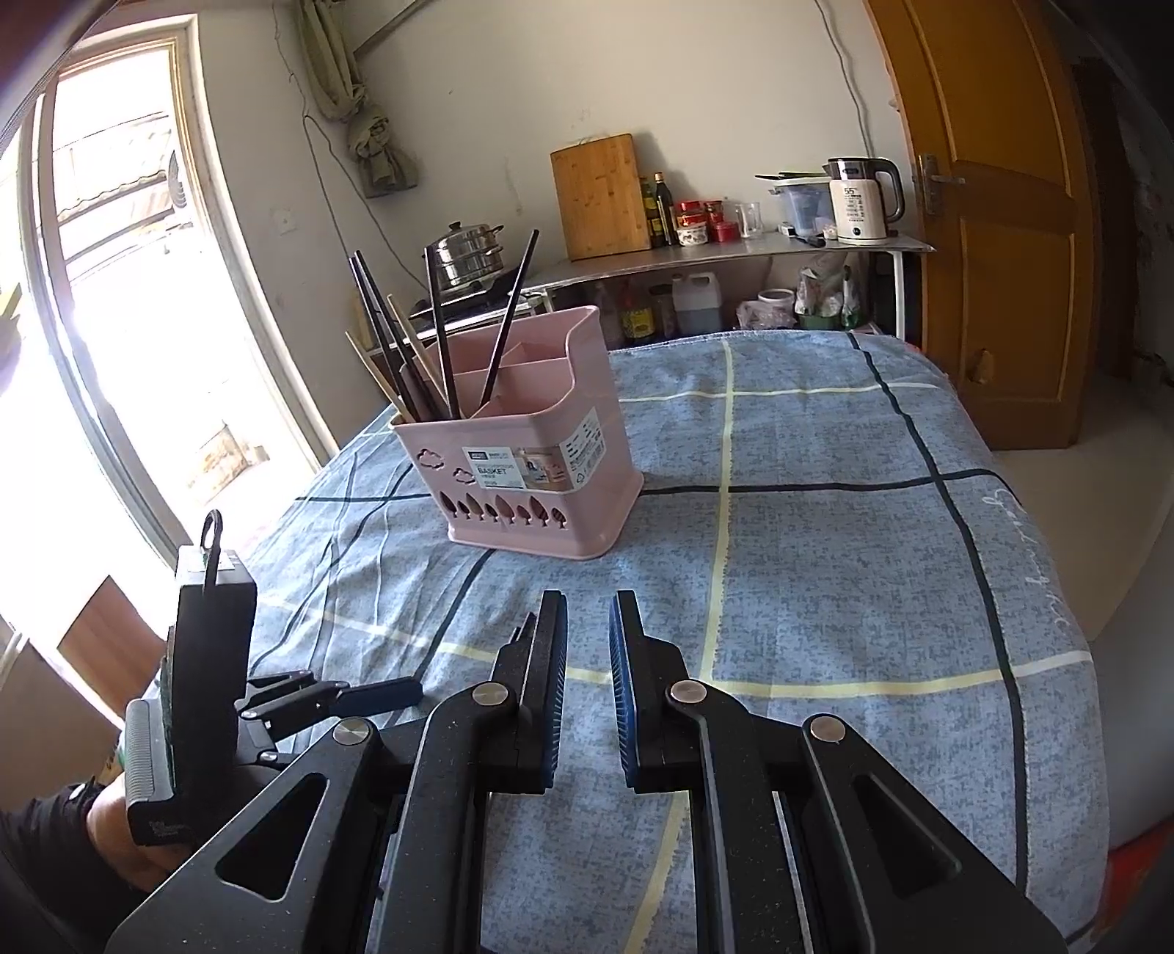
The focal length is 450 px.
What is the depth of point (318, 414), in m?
1.315
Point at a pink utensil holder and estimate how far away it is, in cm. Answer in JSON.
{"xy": [536, 472], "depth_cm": 26.8}
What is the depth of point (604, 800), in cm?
16.5
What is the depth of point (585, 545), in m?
0.295
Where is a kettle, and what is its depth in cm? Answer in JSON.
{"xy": [858, 200], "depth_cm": 78.3}
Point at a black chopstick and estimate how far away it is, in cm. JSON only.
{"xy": [503, 332], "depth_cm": 27.0}
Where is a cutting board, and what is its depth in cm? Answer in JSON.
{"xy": [596, 180], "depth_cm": 127.8}
